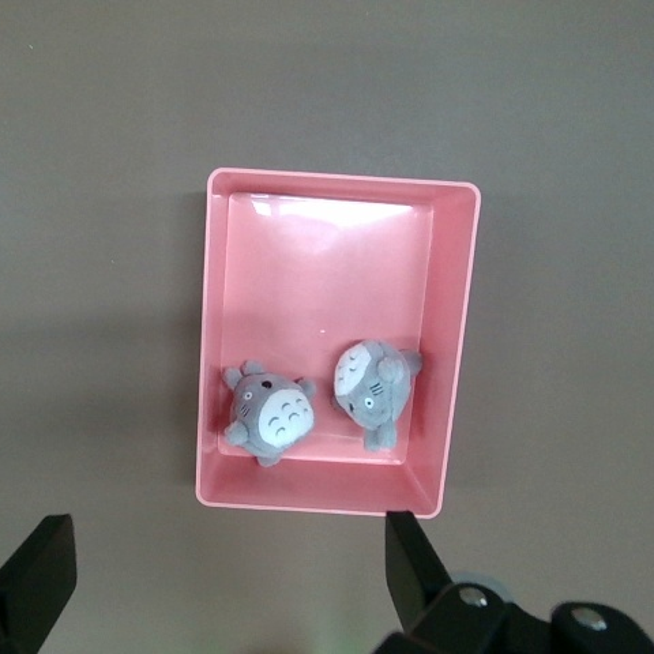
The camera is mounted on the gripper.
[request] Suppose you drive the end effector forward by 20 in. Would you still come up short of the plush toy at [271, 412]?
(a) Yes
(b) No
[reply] b
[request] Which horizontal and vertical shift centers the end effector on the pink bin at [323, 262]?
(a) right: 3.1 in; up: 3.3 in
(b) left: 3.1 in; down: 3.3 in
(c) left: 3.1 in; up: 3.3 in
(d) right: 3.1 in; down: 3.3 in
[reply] a
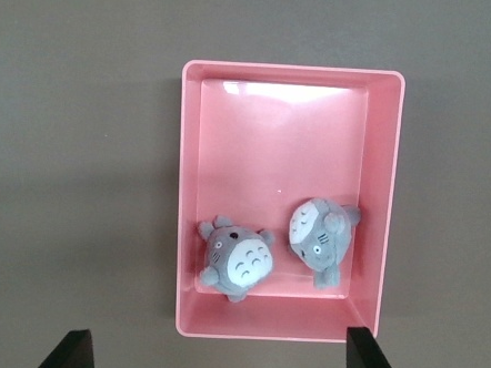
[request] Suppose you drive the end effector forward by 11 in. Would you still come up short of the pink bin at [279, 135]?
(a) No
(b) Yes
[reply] b
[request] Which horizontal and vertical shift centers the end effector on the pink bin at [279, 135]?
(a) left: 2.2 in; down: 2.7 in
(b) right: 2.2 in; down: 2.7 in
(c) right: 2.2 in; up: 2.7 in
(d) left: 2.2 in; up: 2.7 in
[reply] c
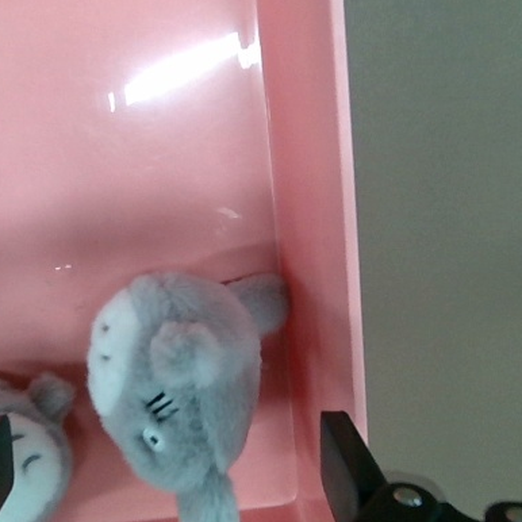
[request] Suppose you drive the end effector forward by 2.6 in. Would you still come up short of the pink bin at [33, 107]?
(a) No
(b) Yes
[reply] b
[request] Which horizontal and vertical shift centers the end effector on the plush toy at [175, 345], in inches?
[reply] Right: 0.1 in; up: 0.6 in
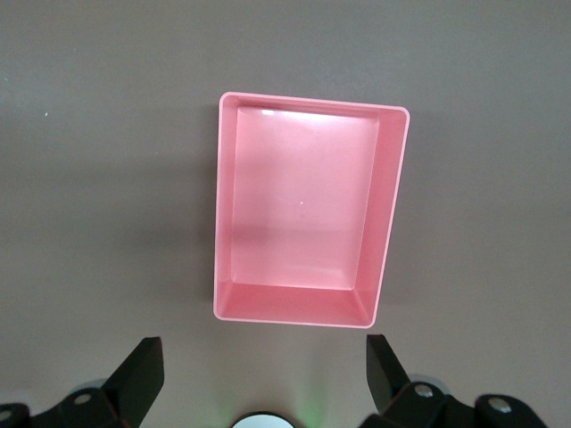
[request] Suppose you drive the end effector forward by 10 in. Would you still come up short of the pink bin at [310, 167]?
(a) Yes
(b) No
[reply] a
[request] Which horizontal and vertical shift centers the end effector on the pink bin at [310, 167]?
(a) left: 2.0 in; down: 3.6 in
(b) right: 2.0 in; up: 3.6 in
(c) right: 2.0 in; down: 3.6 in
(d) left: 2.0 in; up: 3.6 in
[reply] b
